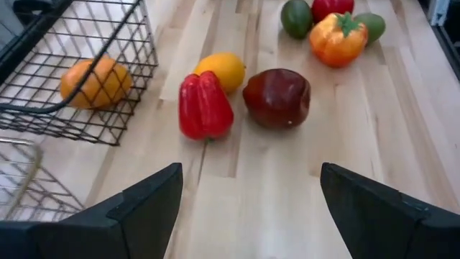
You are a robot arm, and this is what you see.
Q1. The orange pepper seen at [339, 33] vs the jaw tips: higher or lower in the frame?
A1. Higher

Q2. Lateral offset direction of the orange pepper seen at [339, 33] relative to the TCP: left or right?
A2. Right

